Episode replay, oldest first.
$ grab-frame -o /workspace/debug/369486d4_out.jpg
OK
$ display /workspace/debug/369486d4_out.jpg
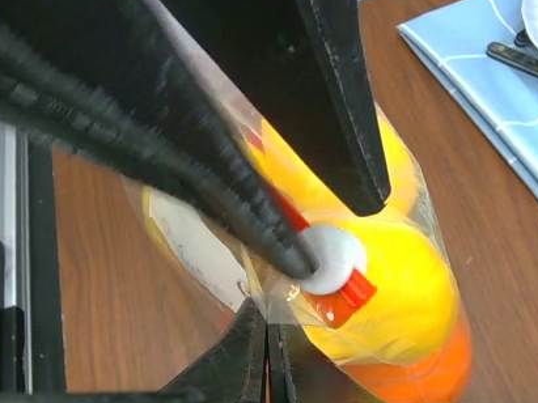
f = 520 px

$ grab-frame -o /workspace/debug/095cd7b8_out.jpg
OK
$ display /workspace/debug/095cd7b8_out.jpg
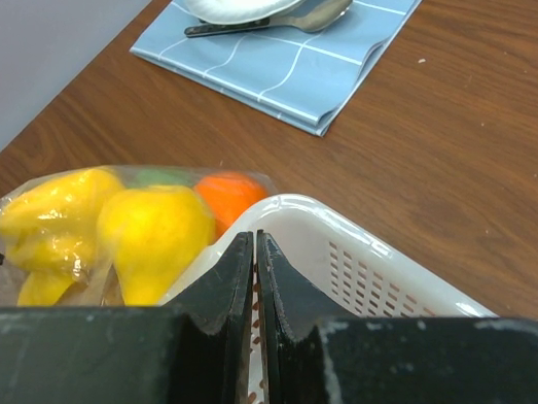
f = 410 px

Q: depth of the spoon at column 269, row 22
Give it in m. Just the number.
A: 0.453
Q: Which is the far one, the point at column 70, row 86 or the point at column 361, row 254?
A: point at column 70, row 86
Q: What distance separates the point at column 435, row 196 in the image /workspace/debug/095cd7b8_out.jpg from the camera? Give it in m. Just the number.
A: 0.326
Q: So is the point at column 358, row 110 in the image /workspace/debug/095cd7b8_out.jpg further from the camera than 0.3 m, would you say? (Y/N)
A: Y
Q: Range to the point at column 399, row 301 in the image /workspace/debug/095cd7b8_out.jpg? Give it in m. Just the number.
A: 0.230
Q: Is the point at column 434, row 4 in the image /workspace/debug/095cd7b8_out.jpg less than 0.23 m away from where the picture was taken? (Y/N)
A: N
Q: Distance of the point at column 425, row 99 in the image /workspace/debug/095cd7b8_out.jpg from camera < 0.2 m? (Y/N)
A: N
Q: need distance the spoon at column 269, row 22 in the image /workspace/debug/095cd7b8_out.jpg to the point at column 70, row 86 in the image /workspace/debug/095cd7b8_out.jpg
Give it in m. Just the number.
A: 0.295
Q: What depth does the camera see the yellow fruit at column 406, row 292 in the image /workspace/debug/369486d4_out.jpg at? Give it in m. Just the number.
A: 0.191
